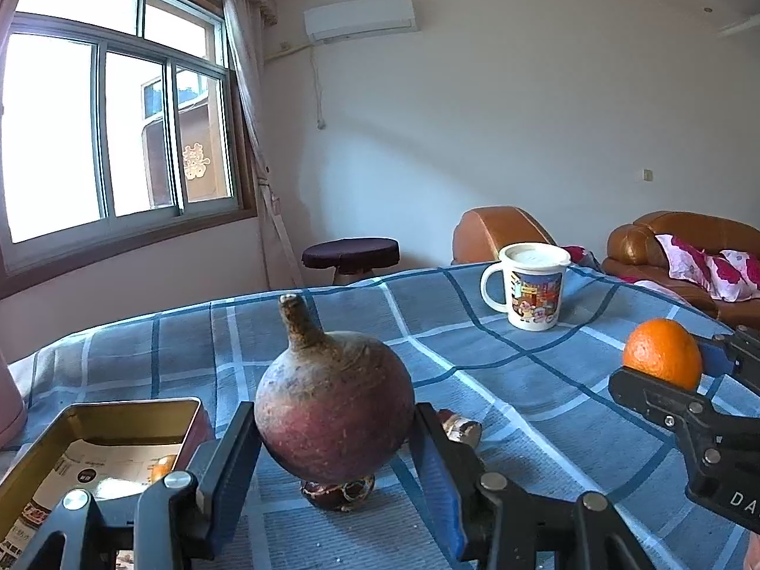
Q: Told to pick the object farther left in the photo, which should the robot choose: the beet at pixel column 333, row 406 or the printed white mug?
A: the beet
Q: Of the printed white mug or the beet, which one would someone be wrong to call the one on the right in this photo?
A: the beet
